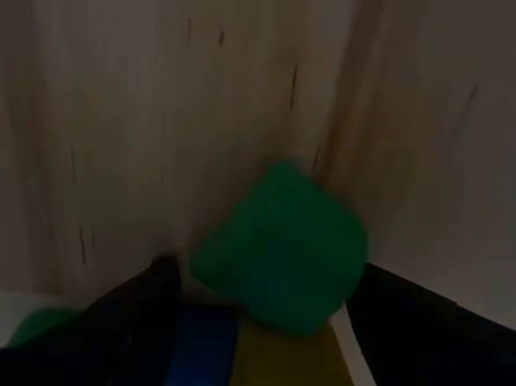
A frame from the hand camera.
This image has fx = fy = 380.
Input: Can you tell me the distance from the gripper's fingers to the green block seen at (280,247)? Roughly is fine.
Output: 1 in
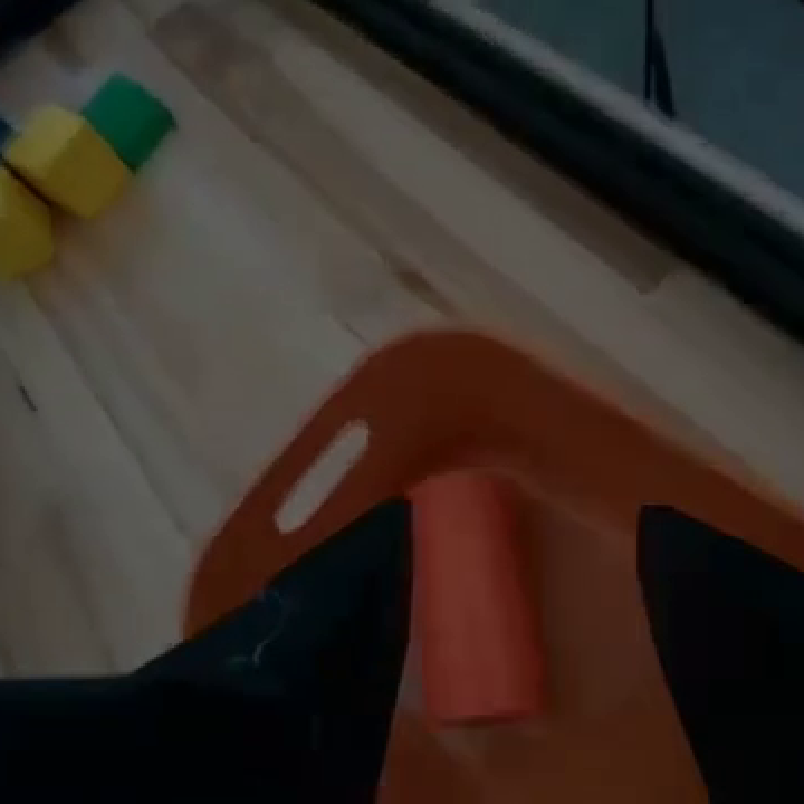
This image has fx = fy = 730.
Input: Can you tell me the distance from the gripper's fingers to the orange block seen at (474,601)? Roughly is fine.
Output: 3 in
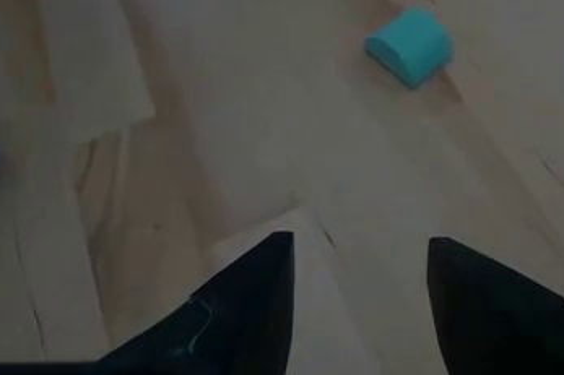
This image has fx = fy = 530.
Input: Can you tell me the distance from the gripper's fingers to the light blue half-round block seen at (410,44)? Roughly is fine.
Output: 7 in
